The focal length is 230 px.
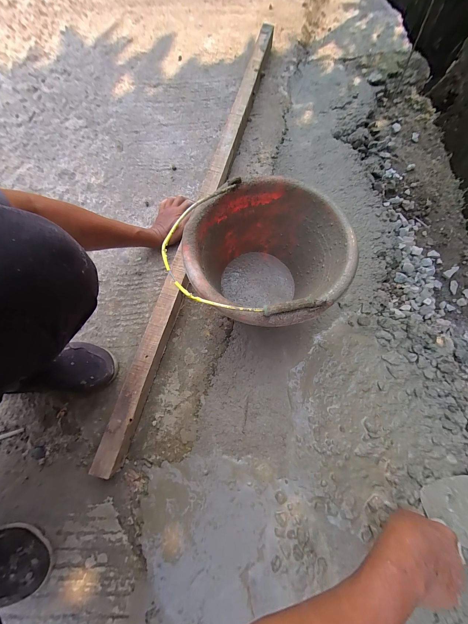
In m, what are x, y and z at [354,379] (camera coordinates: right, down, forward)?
(0.263, 0.147, 0.503)

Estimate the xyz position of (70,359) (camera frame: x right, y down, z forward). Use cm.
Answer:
(-34.8, 10.0, 48.9)

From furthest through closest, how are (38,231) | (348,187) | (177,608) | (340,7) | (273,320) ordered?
(340,7) → (348,187) → (177,608) → (273,320) → (38,231)

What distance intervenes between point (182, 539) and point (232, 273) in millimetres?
553

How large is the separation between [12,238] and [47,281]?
0.125 ft

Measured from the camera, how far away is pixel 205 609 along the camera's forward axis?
0.401 m

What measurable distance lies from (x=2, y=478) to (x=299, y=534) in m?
0.605

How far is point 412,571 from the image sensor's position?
0.267 meters

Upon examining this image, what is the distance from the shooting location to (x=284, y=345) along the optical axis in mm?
523

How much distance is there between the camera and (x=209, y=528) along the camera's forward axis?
1.445 feet

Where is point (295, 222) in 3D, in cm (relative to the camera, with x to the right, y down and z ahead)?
(13.0, -19.0, 48.5)

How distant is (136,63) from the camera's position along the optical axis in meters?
0.817

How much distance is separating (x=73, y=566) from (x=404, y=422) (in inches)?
27.43

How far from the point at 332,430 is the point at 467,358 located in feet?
1.518

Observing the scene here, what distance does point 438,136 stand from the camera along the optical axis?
0.783 metres

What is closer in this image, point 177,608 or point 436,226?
point 177,608

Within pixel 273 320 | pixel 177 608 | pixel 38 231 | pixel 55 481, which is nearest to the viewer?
pixel 38 231

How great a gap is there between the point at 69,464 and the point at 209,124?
97.5 cm

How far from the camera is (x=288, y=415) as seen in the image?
1.595 ft

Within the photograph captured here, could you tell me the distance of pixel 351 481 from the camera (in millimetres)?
449

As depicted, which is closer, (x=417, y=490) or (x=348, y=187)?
(x=417, y=490)

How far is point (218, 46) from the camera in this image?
0.858m
